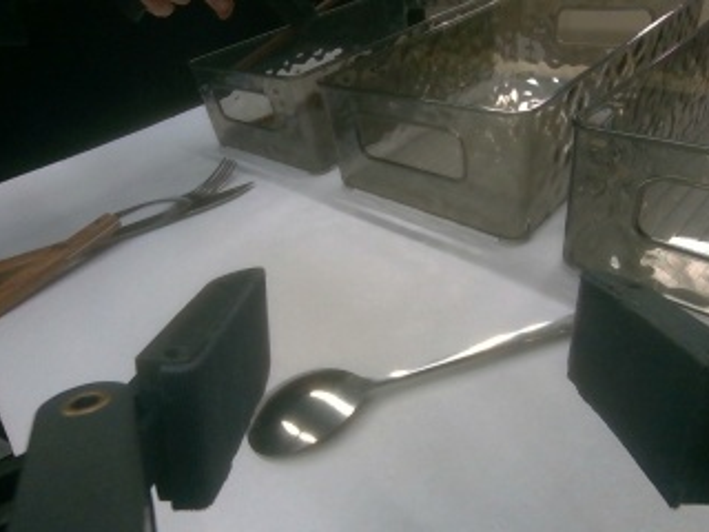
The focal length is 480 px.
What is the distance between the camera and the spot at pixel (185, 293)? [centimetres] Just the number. 29
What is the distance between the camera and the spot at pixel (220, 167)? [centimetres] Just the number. 41
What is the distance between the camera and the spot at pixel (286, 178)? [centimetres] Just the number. 38
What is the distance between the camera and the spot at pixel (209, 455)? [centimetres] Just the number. 7
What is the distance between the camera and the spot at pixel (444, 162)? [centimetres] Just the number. 29
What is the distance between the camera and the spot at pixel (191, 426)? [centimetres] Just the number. 7
